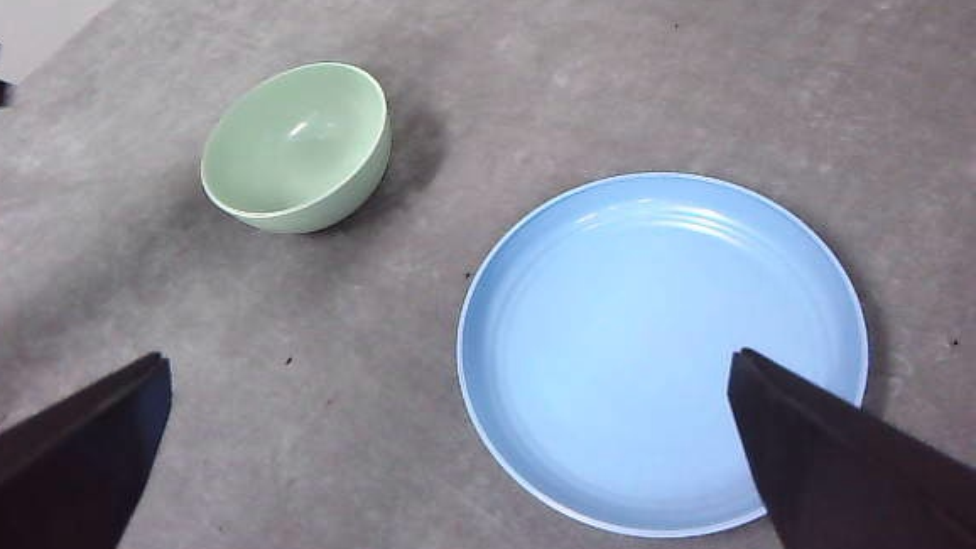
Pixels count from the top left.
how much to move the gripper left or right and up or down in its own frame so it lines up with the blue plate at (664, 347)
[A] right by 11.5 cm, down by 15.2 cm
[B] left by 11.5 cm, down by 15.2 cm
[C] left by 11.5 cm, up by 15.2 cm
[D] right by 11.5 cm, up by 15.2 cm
A
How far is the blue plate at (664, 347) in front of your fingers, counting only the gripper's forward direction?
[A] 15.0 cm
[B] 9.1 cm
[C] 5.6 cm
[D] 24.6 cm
D
